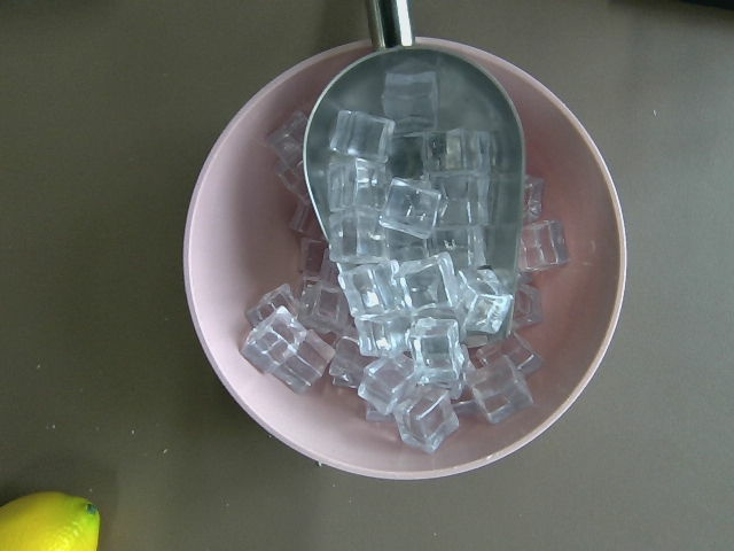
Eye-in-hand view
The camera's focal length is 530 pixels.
[request] Determine whether the point at column 2, row 245 is positioned at a distance of less than 200 millimeters from the camera. Return JSON.
[reply] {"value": false}
[request] Depth reading at the point at column 613, row 343 in millimeters? Return JSON.
[reply] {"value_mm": 336}
[request] Can you tell how much farther the camera is from the point at column 586, row 511 than from the point at column 492, row 201 in millimeters? Return JSON.
[reply] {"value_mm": 86}
[request] depth of the point at column 150, row 216
In millimeters, please. Return JSON.
[reply] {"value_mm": 342}
[request] Tell me how far it is between the point at column 492, row 201 and the point at column 154, row 66. In millimeters, please. Return JSON.
[reply] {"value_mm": 241}
[request] The point at column 154, row 66 is how far from the camera in millimeters? Return JSON.
[reply] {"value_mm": 343}
[request] distance from camera to the point at column 535, row 402 in millimeters? Return JSON.
[reply] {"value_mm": 256}
